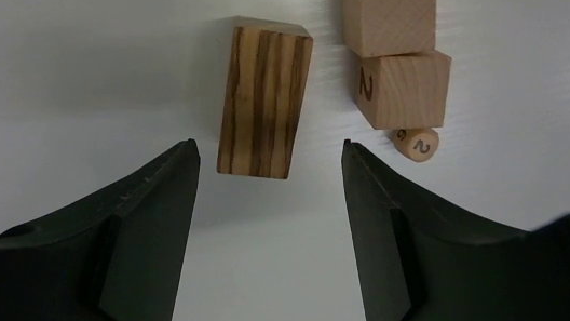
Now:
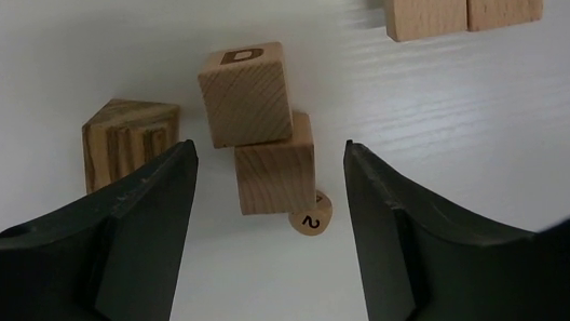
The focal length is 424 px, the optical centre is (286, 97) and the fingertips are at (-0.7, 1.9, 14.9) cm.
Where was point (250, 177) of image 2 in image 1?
[390, 89]
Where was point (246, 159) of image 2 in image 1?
[390, 70]
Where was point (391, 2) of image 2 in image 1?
out of view
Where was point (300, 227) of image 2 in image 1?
[410, 151]
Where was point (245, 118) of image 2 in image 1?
[395, 28]
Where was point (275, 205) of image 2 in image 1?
[407, 119]
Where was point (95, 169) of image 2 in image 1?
[240, 75]
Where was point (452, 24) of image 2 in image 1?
out of view
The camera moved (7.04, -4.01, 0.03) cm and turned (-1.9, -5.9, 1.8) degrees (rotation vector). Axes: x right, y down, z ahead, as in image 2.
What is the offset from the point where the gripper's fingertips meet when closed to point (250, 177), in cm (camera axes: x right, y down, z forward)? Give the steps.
In image 1: (390, 89)
Lens distortion: small
Corrected for the turn = (390, 89) rotated by (1.9, 5.9, -1.8) degrees = (437, 70)
Disparity in x = 437 - 250 = 187 px
Pixels from centre = 437 - 286 = 151 px
Depth = (focal length * move right - pixels from centre * move ahead) / disparity = (424 * 7.04 - 151 * 0.03) / 187 = (2984.96 - 4.53) / 187 = 2980.43 / 187 = 15.9 cm
Right of the camera = (x - centre x) * depth / focal length = (250 - 286) * 15.9 / 424 = -1.3 cm
Down from the camera = (y - centre y) * depth / focal length = (177 - 97) * 15.9 / 424 = 3.0 cm
Offset = (right, down, depth) - fingertips = (-1.3, 3.0, 15.9) - (-0.7, 1.9, 14.9) = (-0.6, 1.1, 1.0) cm
Would the fingertips close on that exact spot? maybe
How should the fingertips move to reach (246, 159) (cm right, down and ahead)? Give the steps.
In image 1: (390, 70)
Lens distortion: small
Corrected for the turn = (390, 70) rotated by (1.9, 5.9, -1.8) degrees = (437, 51)
Disparity in x = 437 - 246 = 191 px
Pixels from centre = 437 - 286 = 151 px
Depth = (focal length * move right - pixels from centre * move ahead) / disparity = (424 * 7.04 - 151 * 0.03) / 191 = (2984.96 - 4.53) / 191 = 2980.43 / 191 = 15.6 cm
Right of the camera = (x - centre x) * depth / focal length = (246 - 286) * 15.6 / 424 = -1.5 cm
Down from the camera = (y - centre y) * depth / focal length = (159 - 97) * 15.6 / 424 = 2.3 cm
Offset = (right, down, depth) - fingertips = (-1.5, 2.3, 15.6) - (-0.7, 1.9, 14.9) = (-0.8, 0.4, 0.7) cm
Would the fingertips close on that exact spot? yes
